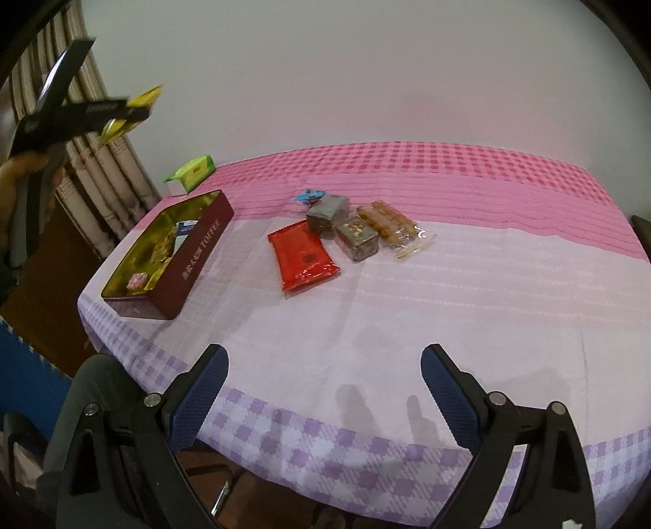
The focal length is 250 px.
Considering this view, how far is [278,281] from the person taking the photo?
0.908ft

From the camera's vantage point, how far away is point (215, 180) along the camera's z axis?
60.1 centimetres

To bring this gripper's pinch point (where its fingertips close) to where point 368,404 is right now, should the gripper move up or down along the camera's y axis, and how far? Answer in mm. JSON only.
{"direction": "down", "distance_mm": 58}

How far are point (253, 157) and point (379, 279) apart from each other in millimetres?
594

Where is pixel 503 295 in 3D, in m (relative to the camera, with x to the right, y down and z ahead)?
(0.169, 0.018, 0.193)

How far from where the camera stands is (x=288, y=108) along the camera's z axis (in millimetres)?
501

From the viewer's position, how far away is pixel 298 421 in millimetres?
168

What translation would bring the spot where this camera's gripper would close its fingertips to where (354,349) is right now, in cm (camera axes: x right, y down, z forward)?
(2.3, 2.4, 7.2)

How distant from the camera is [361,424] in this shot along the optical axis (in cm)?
15.7

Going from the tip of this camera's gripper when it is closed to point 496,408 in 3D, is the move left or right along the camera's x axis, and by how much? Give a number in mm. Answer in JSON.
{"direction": "right", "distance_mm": 54}

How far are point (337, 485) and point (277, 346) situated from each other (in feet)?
0.436

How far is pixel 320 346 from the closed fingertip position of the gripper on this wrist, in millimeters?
85

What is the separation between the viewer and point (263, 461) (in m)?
0.148

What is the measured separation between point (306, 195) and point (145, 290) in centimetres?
29.3

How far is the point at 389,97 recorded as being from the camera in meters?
0.414

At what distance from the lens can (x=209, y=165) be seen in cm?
64.4

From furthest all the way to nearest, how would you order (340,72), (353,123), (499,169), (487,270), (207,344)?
(353,123), (340,72), (499,169), (207,344), (487,270)

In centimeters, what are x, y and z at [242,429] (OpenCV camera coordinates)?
(-6.8, 12.5, 16.9)

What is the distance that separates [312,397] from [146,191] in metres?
1.196

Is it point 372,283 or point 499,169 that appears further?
point 499,169

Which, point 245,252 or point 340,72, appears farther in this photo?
point 340,72

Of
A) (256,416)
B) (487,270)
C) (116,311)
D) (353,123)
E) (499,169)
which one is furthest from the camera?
(353,123)

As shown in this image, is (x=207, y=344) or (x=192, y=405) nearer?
(x=192, y=405)

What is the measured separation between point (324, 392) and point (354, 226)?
177mm

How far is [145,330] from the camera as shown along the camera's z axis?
27.6 centimetres

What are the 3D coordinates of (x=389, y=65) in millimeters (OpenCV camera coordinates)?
(129, -423, 356)

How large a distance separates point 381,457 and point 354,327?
11.3 centimetres
